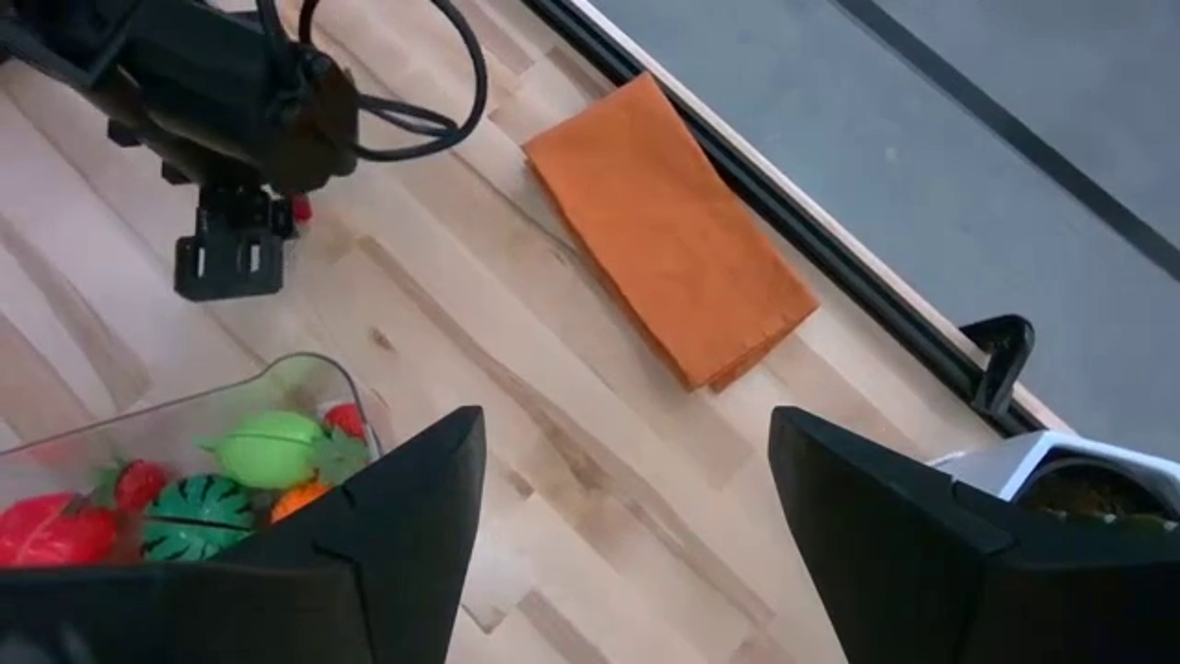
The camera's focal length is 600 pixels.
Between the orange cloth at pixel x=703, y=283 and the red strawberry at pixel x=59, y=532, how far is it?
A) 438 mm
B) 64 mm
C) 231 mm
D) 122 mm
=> A
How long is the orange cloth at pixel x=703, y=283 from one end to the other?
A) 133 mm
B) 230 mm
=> B
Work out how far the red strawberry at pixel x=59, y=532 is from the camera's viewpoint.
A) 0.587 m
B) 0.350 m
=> B
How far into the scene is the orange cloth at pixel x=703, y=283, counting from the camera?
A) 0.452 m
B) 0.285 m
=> A
